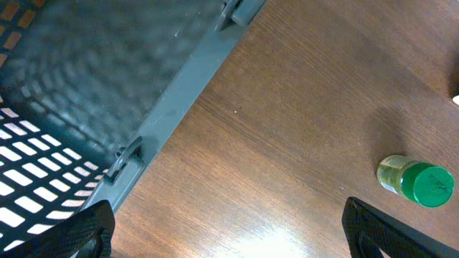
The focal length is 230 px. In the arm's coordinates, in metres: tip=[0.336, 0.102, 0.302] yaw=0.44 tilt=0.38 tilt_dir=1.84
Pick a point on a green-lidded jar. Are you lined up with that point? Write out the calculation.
Green-lidded jar: at (417, 179)
Where the gripper would land: (217, 134)
Offset right in the picture ≈ 0.302 m
Offset up in the picture ≈ -0.059 m
Picture right, in the arm's axes = (cos(yaw), sin(yaw)) = (cos(0.44), sin(0.44)) = (0.905, 0.426)
Picture up, in the arm's axes = (-sin(yaw), cos(yaw)) = (-0.426, 0.905)
Move = offset right × picture right + offset up × picture up = 0.302 × (0.905, 0.426) + (-0.059) × (-0.426, 0.905) = (0.298, 0.075) m
Target = tip + move = (0.336, 0.102) + (0.298, 0.075) = (0.634, 0.177) m
Distance to move = √(0.298² + 0.075²) = 0.307 m
Lined up (within 0.02 m)? 0.307 ≥ 0.02, so no
